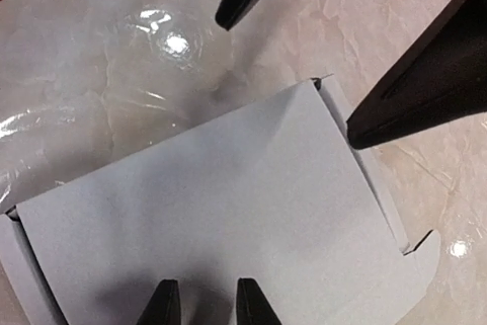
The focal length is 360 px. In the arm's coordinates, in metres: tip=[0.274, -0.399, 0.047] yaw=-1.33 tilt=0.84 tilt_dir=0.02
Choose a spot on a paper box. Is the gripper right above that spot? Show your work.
Paper box: pixel (221, 213)
Spot straight below the gripper: (198, 294)
Offset right in the picture ≈ 0.008 m
Offset up in the picture ≈ 0.027 m
Picture right, in the arm's axes = (cos(yaw), sin(yaw)) = (cos(-1.33), sin(-1.33)) = (0.238, -0.971)
Picture up, in the arm's axes = (-sin(yaw), cos(yaw)) = (0.971, 0.238)
Move = offset right × picture right + offset up × picture up = 0.008 × (0.238, -0.971) + 0.027 × (0.971, 0.238) = (0.028, -0.001) m
Target = tip + move = (0.274, -0.399) + (0.028, -0.001) = (0.302, -0.400) m
Length of the move = √(0.028² + (-0.001)²) = 0.028 m
Lined up (within 0.02 m)? 0.028 ≥ 0.02, so no
